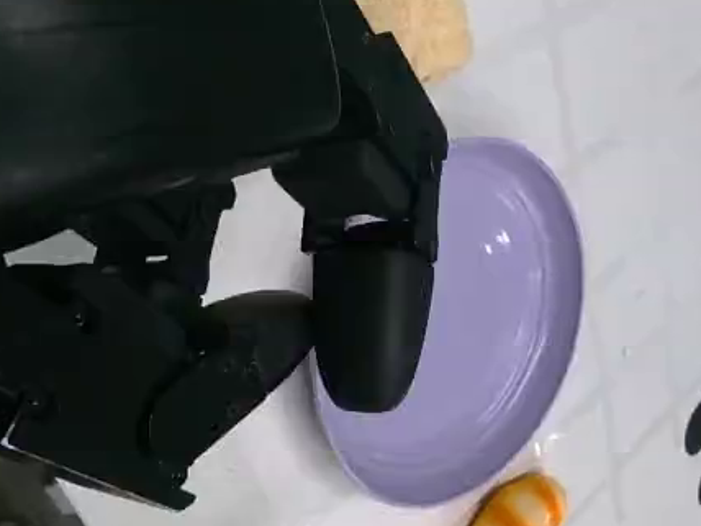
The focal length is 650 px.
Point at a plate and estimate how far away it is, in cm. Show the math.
Pixel: (508, 292)
Opposite edges: (371, 493), (557, 180)
Apparent size = sqrt((557 - 371)**2 + (493 - 180)**2) = 364 px
True size ~ 19.4 cm
Depth = focal length * true size / apparent size = 650 * 19.4 / 364 = 34.6 cm
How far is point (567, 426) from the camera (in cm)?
46.0
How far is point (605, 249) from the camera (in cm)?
44.6
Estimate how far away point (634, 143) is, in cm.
44.3
